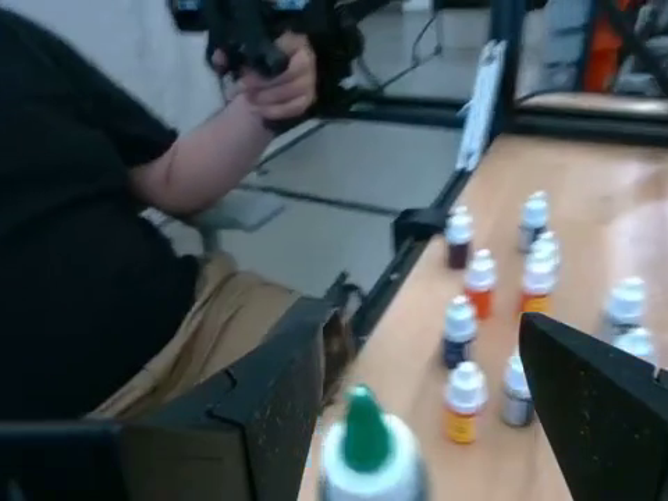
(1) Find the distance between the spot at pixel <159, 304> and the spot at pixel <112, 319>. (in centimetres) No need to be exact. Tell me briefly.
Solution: Just about 7 centimeters.
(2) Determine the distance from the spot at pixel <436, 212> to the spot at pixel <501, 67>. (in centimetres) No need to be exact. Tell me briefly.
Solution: Roughly 23 centimeters.
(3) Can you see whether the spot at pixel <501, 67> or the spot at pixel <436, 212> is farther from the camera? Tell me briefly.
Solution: The spot at pixel <501, 67> is farther.
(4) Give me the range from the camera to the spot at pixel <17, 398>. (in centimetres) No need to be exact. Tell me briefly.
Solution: Approximately 49 centimeters.
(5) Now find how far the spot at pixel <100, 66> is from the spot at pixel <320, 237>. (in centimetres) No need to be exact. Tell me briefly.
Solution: Looks like 107 centimeters.
